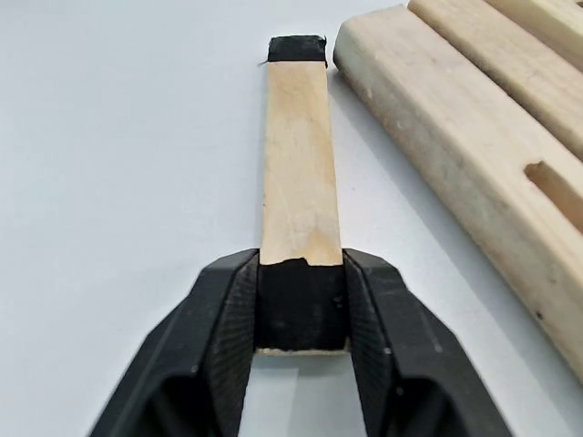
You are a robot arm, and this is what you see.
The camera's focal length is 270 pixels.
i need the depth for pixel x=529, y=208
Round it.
8 cm
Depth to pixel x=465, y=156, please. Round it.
9 cm
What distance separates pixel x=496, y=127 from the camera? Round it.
9 cm
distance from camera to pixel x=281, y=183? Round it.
10 cm
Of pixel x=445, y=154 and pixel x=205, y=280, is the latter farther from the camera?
no
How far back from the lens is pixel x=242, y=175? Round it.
11 cm
